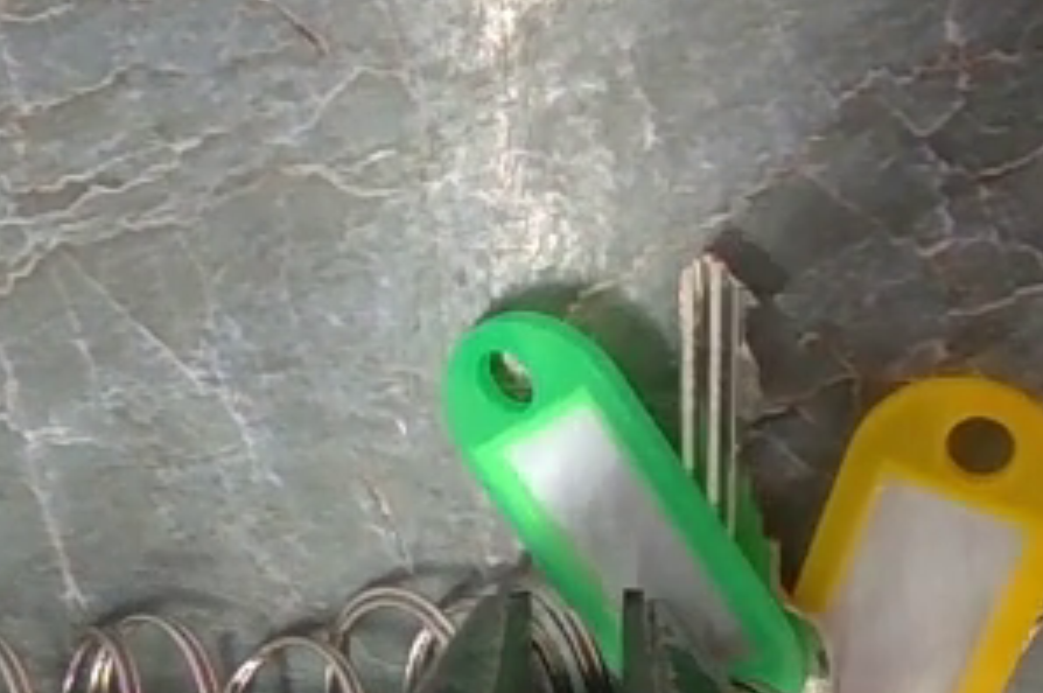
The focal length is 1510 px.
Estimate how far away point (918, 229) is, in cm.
13.4
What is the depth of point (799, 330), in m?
0.140
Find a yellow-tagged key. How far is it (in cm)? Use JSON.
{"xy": [957, 498], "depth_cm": 13.8}
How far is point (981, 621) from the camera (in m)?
0.141
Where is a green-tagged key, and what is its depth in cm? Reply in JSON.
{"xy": [575, 463], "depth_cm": 14.3}
